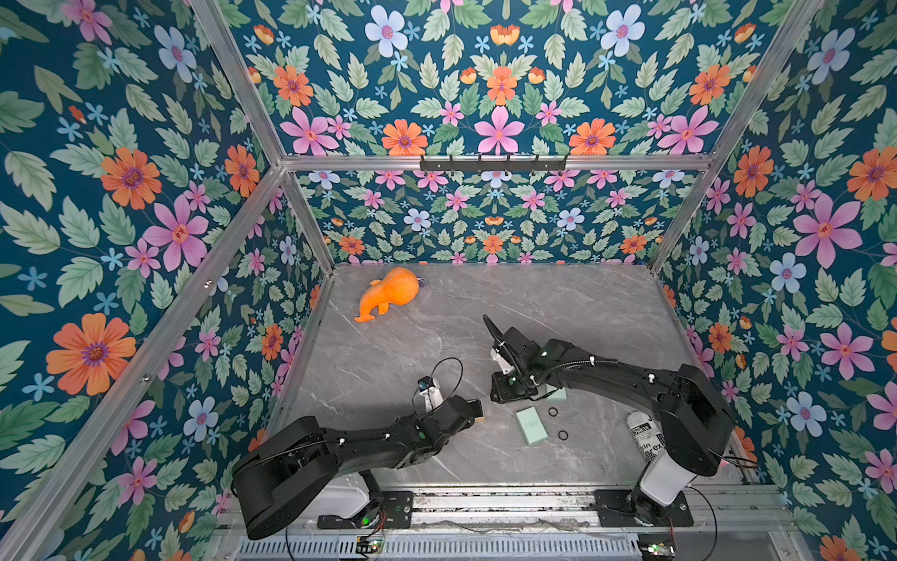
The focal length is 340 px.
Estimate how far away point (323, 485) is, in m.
0.437
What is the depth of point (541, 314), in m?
1.096
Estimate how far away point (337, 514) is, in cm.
59.1
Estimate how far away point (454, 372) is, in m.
0.967
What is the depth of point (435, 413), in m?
0.687
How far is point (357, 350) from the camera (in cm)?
101.4
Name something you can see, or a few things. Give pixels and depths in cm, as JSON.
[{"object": "orange plush toy", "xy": [400, 286], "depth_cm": 108.3}]
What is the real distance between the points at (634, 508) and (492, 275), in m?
0.764
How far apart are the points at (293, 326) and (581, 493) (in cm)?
92.9
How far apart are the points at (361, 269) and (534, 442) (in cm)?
82.4
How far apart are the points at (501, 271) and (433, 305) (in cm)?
27.9
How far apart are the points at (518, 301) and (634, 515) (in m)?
0.636
